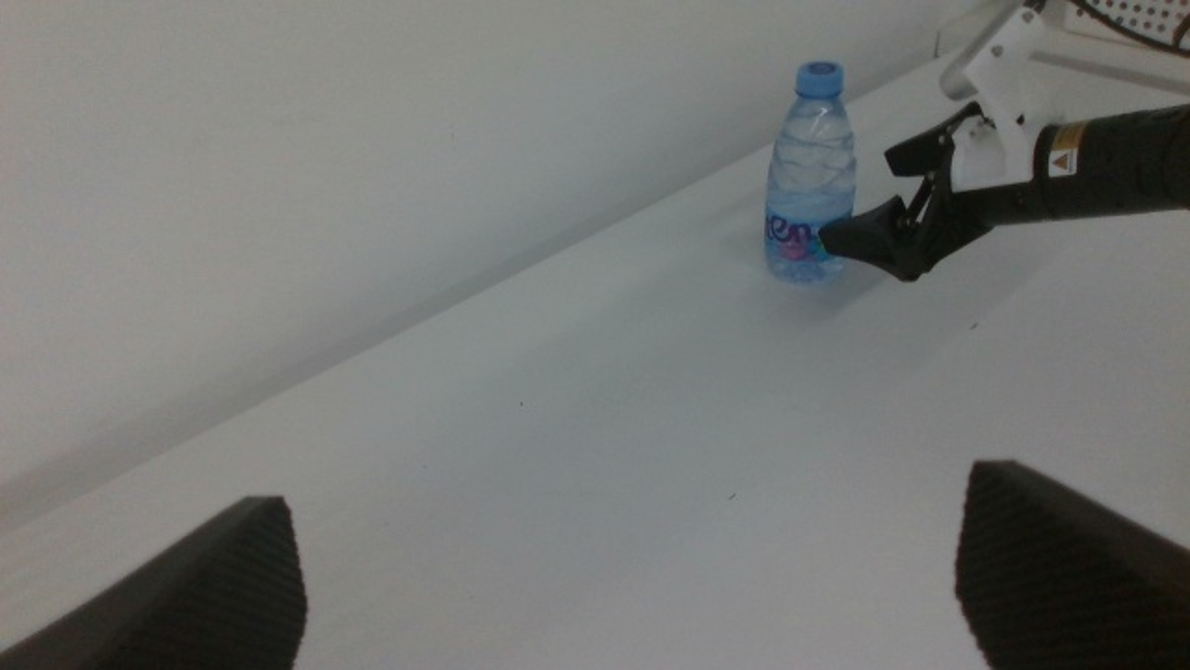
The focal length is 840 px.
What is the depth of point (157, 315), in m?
0.600
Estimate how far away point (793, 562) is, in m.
0.477
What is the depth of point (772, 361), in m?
0.599
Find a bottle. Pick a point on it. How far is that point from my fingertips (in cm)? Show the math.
Where the fingertips would meet: at (630, 542), depth ≈ 11.9 cm
Bottle: at (811, 166), depth ≈ 60.7 cm
Forward = object depth − fingertip depth = 60.7 − 11.9 = 48.8 cm
Right of the fingertips ≈ 14.6 cm
Down from the fingertips ≈ -15.4 cm
Straight-line distance = √(forward² + right² + down²) = √(48.8² + 14.6² + (-15.4)²) = 53.2 cm
